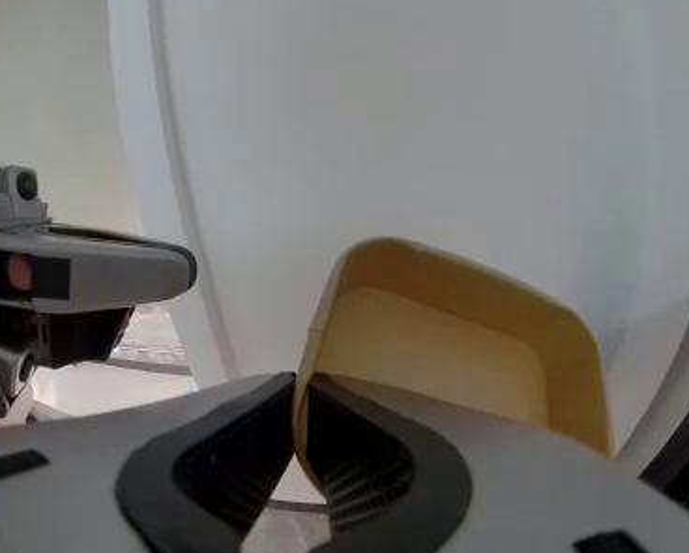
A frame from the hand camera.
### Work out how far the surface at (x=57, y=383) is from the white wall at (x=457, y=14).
around 188.0 cm

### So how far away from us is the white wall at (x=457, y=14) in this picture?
around 30.9 cm

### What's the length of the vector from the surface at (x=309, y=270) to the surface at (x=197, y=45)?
around 42.2 cm

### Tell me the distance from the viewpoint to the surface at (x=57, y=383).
around 91.9 cm

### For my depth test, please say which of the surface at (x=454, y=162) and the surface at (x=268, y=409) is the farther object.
the surface at (x=454, y=162)

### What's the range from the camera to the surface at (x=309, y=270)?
around 47.5 cm

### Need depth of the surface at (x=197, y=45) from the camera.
around 32.6 cm

